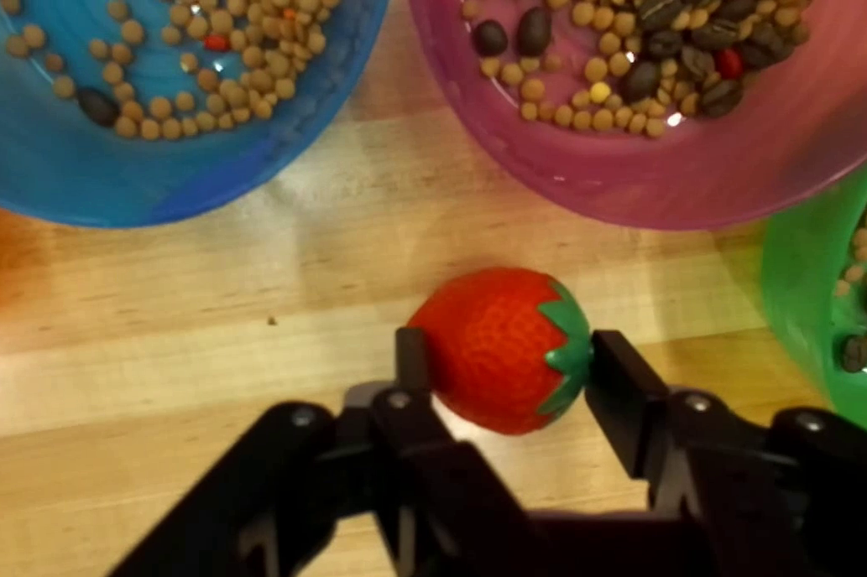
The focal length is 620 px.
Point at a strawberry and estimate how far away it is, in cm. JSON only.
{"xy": [489, 348], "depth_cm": 14.9}
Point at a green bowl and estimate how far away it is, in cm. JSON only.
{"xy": [803, 293], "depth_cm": 14.8}
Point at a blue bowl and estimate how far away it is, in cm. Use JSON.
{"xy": [99, 184], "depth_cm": 14.6}
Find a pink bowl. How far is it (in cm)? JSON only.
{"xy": [601, 181], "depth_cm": 15.6}
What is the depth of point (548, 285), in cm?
15.9
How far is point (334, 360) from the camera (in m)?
0.190
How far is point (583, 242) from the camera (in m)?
0.180
